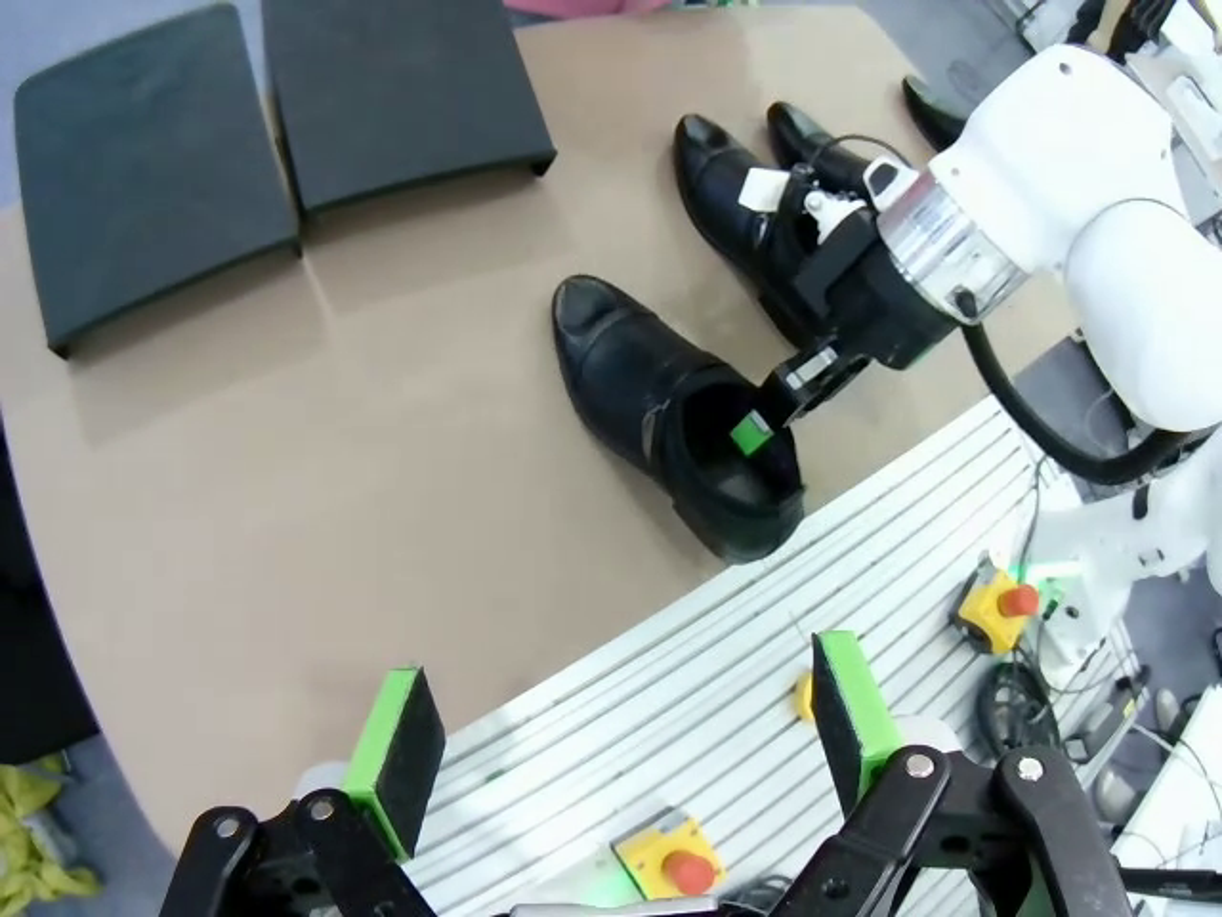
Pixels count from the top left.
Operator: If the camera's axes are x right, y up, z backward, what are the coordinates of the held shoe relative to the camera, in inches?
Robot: 1.4, 1.6, -18.0
